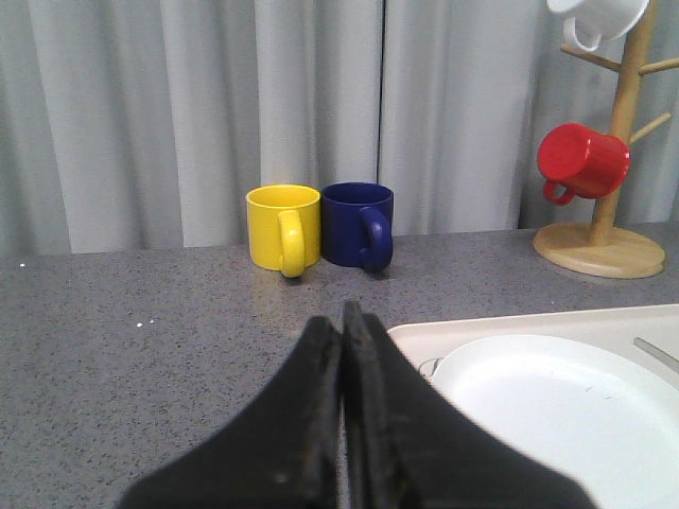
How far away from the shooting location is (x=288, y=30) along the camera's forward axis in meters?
0.607

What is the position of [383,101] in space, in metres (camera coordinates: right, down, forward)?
(0.053, -0.160, 0.643)

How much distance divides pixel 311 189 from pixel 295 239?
107 millimetres

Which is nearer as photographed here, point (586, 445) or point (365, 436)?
point (365, 436)

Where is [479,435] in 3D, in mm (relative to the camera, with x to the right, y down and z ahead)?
(18, 27, 70)

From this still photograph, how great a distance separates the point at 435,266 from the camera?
2.047ft

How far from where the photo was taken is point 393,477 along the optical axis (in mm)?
66

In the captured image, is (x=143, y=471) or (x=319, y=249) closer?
(x=143, y=471)

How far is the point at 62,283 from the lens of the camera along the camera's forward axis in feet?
1.931

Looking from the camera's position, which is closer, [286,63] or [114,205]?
[286,63]

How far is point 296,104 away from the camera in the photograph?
2.096ft

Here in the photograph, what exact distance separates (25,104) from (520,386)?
63.1 centimetres

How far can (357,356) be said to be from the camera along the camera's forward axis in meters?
0.099

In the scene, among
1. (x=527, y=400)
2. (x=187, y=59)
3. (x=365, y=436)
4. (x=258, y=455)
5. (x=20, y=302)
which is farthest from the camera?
(x=187, y=59)

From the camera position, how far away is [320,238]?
24.98 inches

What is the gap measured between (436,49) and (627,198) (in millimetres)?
363

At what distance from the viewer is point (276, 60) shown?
0.612 m

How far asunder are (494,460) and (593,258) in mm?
619

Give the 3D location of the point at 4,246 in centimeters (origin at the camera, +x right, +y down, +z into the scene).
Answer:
(-43.4, 2.0, 67.9)

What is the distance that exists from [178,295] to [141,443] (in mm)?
215

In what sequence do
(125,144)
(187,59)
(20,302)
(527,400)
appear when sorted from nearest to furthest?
(527,400) → (20,302) → (187,59) → (125,144)

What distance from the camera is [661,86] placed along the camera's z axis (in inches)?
27.46

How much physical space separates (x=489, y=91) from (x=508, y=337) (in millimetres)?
338
